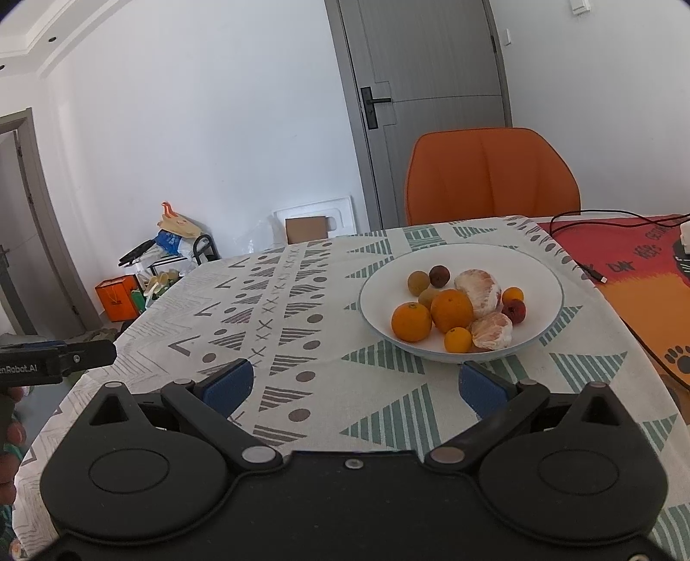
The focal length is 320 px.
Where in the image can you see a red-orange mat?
(638, 267)

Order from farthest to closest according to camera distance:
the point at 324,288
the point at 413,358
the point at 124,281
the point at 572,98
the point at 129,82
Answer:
the point at 124,281
the point at 129,82
the point at 572,98
the point at 324,288
the point at 413,358

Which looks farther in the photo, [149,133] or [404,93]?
[149,133]

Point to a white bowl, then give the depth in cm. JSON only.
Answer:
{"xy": [535, 275], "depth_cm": 31.0}

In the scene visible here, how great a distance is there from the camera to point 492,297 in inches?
12.03

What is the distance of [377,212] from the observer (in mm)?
1777

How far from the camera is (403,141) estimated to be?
1.581 meters

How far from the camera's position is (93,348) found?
0.167 meters

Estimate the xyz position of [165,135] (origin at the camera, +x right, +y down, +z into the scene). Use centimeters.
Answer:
(-118.8, -94.0, 160.5)

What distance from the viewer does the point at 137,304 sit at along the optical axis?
1969mm

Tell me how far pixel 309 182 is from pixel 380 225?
469 mm

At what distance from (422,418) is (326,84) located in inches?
67.29

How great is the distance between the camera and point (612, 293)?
0.983 feet

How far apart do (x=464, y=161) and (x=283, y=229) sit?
127.3 centimetres

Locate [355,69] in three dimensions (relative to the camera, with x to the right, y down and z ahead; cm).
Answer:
(0.1, -112.7, 141.1)

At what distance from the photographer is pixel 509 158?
74.0cm

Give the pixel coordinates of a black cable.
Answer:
[593, 276]

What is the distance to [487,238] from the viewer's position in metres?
0.477

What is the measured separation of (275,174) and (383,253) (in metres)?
1.445

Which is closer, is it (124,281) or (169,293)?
(169,293)

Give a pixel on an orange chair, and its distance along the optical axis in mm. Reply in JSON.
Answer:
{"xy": [491, 171], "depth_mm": 767}
